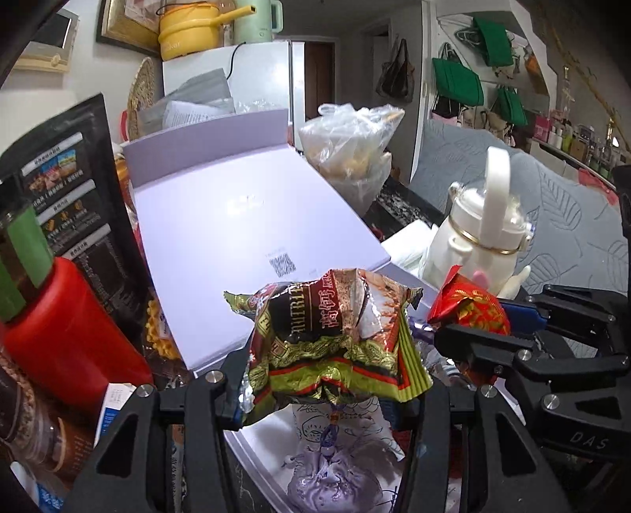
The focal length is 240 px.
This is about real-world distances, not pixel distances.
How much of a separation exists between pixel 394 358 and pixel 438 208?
787 mm

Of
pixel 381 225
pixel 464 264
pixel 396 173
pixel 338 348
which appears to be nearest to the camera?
pixel 338 348

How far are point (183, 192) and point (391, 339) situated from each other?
252mm

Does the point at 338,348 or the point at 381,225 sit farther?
the point at 381,225

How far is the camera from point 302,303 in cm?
8.6

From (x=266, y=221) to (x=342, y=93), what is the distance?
358.8cm

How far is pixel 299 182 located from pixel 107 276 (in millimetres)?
243

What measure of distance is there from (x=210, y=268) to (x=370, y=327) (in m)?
0.161

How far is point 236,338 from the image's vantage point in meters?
0.173

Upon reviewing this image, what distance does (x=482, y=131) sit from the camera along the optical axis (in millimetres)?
571

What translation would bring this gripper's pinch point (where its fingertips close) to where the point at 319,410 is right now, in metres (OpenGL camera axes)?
(0.004, -0.062, -0.012)

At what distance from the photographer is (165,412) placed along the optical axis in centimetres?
6.2

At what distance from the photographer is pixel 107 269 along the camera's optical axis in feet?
0.593

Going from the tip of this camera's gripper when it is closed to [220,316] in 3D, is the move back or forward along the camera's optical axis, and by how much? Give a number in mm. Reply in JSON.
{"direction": "forward", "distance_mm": 47}

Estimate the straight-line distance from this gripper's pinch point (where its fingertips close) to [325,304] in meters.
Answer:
0.049

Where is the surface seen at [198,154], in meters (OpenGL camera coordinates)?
(-0.141, 0.137, -0.248)

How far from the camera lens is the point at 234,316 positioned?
0.593 feet

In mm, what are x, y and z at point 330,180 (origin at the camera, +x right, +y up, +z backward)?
(25, 133, -354)

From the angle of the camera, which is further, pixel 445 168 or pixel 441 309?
pixel 445 168

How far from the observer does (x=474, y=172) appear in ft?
1.948

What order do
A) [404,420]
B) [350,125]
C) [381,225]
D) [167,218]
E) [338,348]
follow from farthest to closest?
[381,225] > [350,125] > [167,218] > [338,348] > [404,420]

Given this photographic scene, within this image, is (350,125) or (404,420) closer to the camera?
(404,420)

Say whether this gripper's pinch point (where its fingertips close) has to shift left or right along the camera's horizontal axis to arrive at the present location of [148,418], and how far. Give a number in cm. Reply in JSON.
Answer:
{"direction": "left", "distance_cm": 5.1}

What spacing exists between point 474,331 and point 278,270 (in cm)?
16.1

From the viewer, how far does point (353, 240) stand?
0.251 m

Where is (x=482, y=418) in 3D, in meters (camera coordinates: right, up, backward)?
(0.052, -0.047, -0.050)

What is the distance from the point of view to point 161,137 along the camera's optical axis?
205mm
